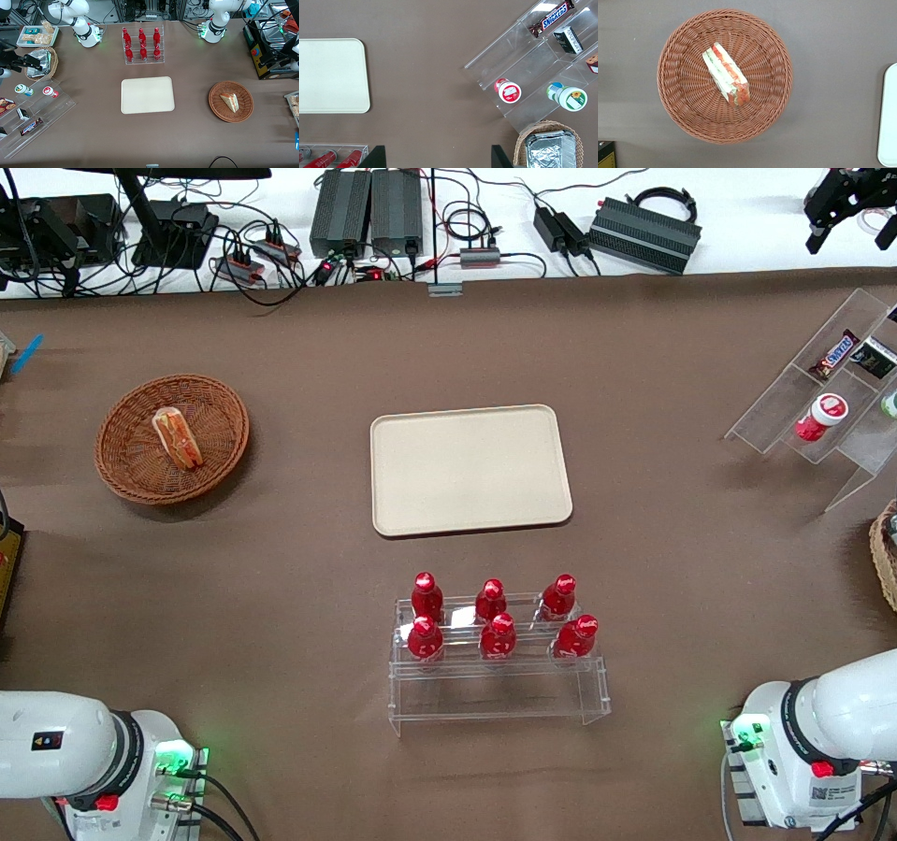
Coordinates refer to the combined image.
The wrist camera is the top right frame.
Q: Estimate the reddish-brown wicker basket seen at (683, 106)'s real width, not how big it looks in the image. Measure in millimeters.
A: 293 millimeters
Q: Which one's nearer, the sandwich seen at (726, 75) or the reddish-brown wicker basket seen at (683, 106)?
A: the sandwich
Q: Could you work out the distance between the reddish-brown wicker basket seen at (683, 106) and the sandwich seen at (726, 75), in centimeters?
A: 16 centimeters
